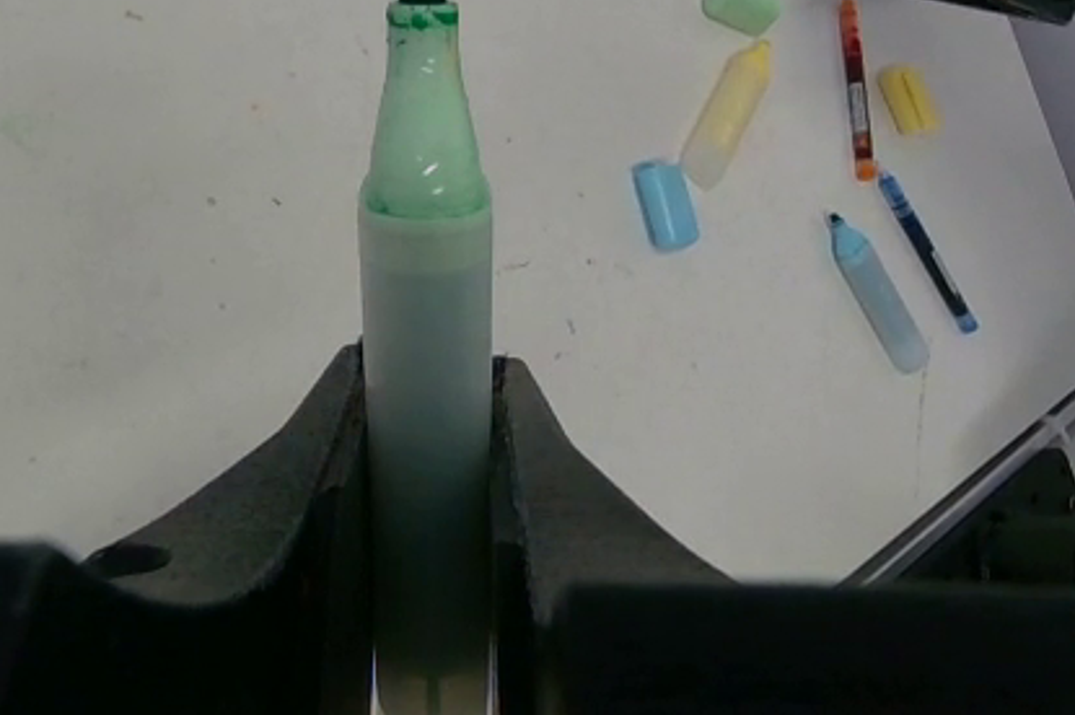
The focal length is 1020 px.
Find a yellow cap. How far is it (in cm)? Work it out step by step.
Location: (907, 94)
Edge pixels: (893, 64), (923, 133)
Span in the image = √((923 − 893)² + (133 − 64)²) = 75 px
Physical span ≈ 4.6 cm
Depth = focal length × physical span ÷ span in the image = 1020 × 4.6 ÷ 75 = 62.6 cm
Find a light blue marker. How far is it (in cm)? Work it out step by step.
Location: (856, 255)
Edge pixels: (832, 214), (918, 370)
Span in the image = √((918 − 832)² + (370 − 214)²) = 178 px
Physical span ≈ 10.5 cm
Depth = focal length × physical span ÷ span in the image = 1020 × 10.5 ÷ 178 = 60.2 cm
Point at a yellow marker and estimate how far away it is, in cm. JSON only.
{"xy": [744, 73], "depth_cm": 54.7}
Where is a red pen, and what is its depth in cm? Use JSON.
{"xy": [848, 9], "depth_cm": 61.3}
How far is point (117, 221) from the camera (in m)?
0.363
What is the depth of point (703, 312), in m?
0.507
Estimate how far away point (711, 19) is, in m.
0.549
